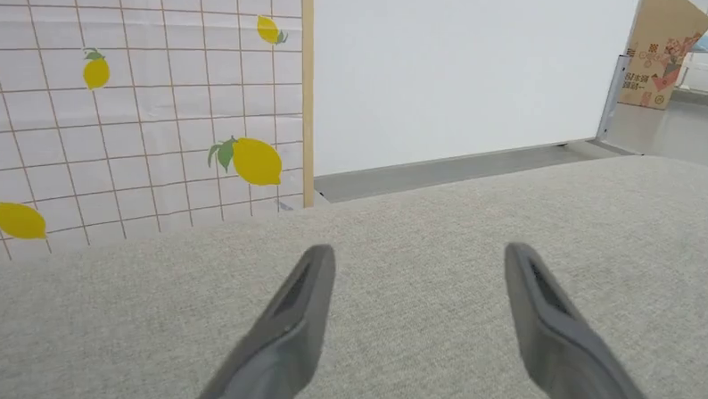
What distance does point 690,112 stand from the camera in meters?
2.247

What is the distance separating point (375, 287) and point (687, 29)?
8.602ft

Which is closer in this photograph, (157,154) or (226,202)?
(157,154)

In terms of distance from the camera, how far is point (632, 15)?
1.259 meters

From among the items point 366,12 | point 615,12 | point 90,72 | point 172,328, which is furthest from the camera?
point 615,12

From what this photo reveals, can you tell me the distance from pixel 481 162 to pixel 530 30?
1.160 feet

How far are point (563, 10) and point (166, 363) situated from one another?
1275 millimetres

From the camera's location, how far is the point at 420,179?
1.132 metres

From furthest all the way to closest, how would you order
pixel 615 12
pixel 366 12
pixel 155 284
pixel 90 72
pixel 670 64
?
pixel 670 64, pixel 615 12, pixel 366 12, pixel 90 72, pixel 155 284

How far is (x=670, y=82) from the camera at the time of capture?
6.971ft

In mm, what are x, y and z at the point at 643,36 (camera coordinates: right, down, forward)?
(1446, -825, 2096)

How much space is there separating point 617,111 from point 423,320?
7.827 feet

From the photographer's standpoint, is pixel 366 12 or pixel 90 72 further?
pixel 366 12

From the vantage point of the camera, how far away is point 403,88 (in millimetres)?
1001

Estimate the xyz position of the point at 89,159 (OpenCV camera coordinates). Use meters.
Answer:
(-0.345, -0.052, 0.612)

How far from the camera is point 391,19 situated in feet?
3.011

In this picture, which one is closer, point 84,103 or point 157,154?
point 84,103

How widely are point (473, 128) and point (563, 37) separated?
0.359 m

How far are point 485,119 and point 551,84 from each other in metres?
0.248

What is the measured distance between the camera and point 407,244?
22.8 cm

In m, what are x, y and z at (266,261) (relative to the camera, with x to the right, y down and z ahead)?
(-0.041, 0.029, 0.210)

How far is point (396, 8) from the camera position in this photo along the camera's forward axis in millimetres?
914

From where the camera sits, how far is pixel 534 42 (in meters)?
1.121
